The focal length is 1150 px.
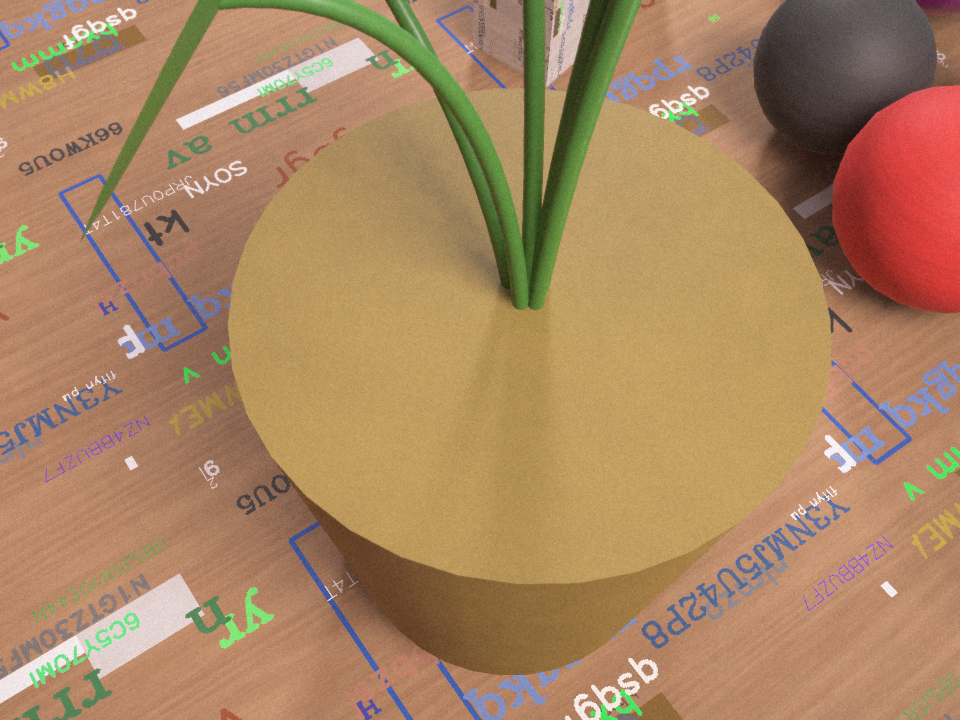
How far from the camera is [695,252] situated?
273 millimetres

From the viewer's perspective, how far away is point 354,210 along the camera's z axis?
277 millimetres

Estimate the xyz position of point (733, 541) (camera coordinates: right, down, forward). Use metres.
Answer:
(0.081, 0.058, 0.367)

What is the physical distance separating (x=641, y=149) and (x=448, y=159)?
1.92 inches

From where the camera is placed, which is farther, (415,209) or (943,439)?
(943,439)

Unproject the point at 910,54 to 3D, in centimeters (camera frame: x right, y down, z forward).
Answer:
(15.3, -10.8, 40.8)

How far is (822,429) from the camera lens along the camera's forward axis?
15.35 inches

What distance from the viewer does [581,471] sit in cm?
24.0

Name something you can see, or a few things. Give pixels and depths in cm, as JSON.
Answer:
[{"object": "ball", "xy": [840, 66], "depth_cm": 40.7}]

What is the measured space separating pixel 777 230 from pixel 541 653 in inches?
4.97

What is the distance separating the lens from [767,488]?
23.9 centimetres

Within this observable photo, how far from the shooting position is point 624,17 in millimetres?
187

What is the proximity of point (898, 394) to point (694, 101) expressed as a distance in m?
0.151

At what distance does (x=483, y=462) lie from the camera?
0.791 feet

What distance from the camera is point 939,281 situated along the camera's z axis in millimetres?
376

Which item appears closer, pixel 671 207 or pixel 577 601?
pixel 577 601

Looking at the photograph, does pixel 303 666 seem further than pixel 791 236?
Yes

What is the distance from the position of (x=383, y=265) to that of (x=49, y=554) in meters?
0.166
